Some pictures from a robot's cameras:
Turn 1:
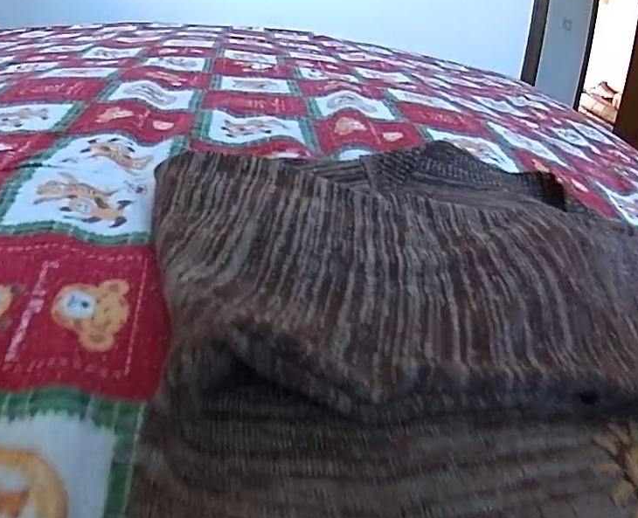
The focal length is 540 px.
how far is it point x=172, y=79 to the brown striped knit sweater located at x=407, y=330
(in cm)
46.0 cm.
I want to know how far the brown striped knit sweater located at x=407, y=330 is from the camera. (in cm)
18.1 cm.
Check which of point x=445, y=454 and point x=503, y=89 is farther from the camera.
Point x=503, y=89.
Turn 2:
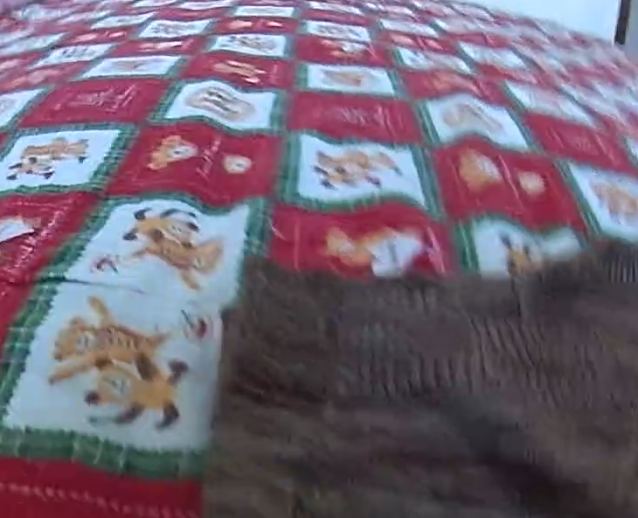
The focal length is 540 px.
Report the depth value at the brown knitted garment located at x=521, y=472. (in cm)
14.0 cm.
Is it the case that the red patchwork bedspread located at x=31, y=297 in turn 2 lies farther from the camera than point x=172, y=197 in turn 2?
No.
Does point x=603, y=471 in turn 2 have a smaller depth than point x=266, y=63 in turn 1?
Yes.
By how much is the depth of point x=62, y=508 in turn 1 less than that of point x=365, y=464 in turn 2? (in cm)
3.4 cm.
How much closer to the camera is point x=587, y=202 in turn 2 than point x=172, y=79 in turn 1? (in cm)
23.3 cm.
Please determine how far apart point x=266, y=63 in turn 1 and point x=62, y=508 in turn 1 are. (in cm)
67.5 cm.
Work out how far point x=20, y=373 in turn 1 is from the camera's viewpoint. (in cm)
13.5 cm.
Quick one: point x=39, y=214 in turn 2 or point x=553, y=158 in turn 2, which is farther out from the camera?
Point x=553, y=158 in turn 2.
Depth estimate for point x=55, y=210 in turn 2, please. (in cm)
24.9 cm.
